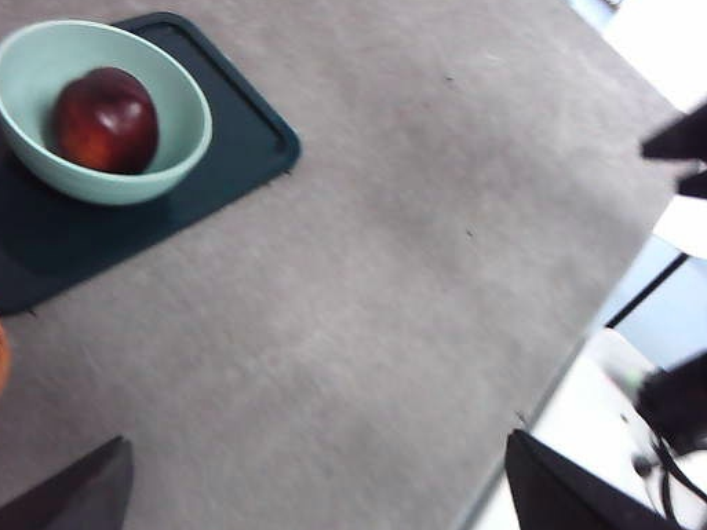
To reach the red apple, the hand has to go left.
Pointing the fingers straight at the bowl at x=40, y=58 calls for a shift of 6.8 inches to the left and 3.0 inches up.
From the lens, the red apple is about 14.1 inches away.
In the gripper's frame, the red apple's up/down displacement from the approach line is 1.9 inches up.
